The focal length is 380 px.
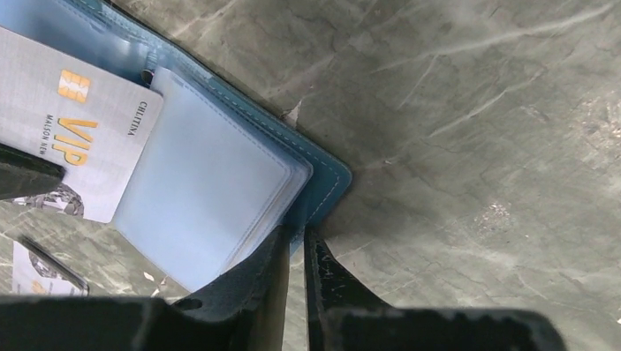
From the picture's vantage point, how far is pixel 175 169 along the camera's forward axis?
5.93 inches

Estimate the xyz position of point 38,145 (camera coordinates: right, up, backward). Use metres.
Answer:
(-0.104, 0.011, -0.146)

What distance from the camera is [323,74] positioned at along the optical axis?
117 millimetres

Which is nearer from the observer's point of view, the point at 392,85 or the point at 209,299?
the point at 209,299

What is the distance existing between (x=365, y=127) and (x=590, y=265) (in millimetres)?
82

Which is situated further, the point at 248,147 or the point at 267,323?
the point at 248,147

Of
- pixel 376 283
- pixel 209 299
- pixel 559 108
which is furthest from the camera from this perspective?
pixel 376 283

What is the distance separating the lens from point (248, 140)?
0.131 m

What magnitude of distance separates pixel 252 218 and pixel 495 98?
0.092 metres

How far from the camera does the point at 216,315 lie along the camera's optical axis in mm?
66

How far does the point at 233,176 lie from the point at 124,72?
5.3cm

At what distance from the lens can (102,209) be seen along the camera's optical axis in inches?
6.85

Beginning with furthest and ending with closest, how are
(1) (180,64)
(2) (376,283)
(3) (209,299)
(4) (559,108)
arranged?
(2) (376,283) > (1) (180,64) > (4) (559,108) > (3) (209,299)

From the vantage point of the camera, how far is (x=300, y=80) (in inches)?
4.76

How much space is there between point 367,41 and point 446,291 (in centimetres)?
9.5

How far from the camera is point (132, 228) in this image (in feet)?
0.592

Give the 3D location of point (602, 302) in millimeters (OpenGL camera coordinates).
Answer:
(94, -41, -119)

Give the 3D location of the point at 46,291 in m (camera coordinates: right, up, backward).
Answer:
(-0.193, -0.085, -0.274)

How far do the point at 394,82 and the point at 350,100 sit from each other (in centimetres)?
1.5

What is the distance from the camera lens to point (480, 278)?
13.2cm

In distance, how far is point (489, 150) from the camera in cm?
10.9

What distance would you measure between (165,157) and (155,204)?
0.027 meters

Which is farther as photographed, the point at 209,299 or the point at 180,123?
the point at 180,123
